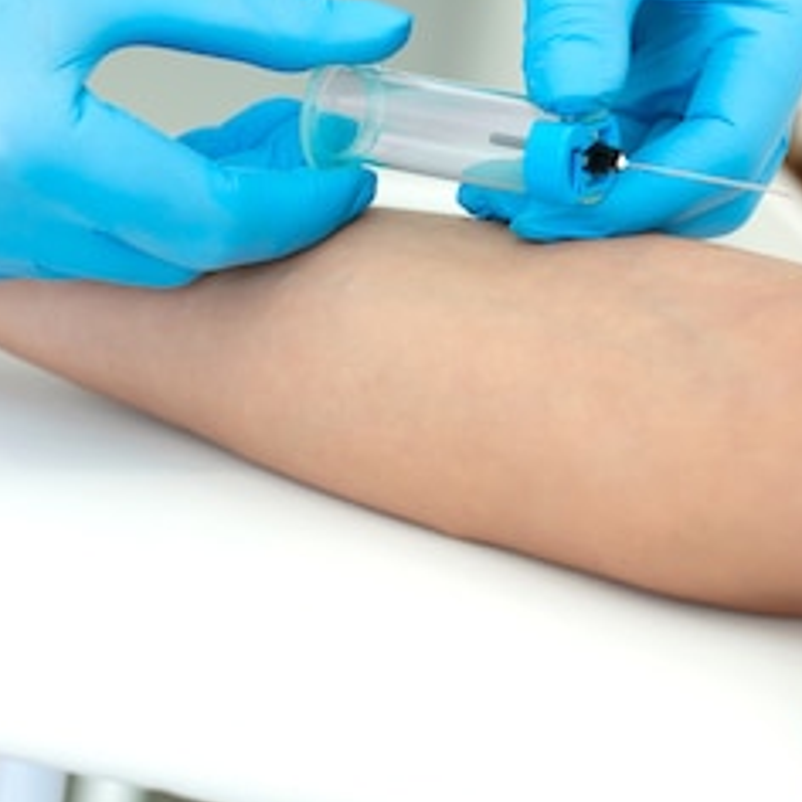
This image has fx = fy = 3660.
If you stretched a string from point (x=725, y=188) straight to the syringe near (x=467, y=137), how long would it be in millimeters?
56 millimeters
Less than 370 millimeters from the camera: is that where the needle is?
no
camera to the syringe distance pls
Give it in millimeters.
698 millimeters
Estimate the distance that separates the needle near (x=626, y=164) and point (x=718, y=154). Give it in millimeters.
32 millimeters
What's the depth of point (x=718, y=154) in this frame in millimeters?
718 millimeters
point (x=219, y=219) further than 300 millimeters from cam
yes
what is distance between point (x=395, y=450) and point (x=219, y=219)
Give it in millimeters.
53 millimeters
